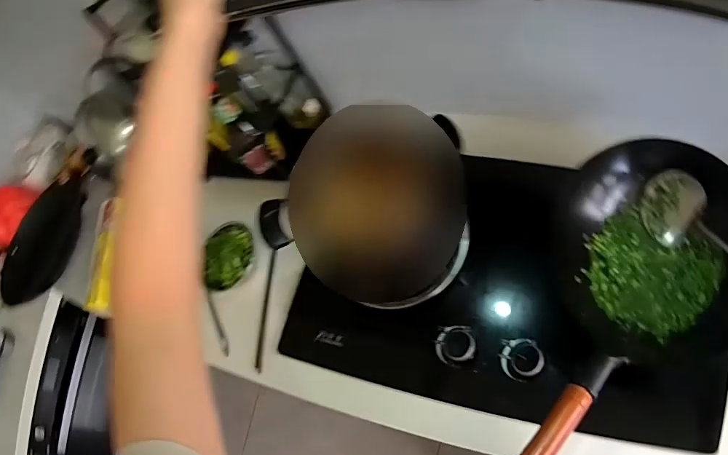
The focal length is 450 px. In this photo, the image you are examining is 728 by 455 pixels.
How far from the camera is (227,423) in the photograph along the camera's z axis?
1473 mm

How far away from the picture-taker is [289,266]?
0.827 meters

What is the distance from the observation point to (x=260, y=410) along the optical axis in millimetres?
1580

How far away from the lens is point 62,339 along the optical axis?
1.225 metres

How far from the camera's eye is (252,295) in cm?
84.1

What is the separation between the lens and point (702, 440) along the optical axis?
0.442 metres

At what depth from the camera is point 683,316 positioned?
47.6cm

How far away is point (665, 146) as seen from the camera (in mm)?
495

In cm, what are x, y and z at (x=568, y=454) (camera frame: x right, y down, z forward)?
(28.3, 31.5, 52.0)

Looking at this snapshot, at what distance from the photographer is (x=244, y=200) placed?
987mm
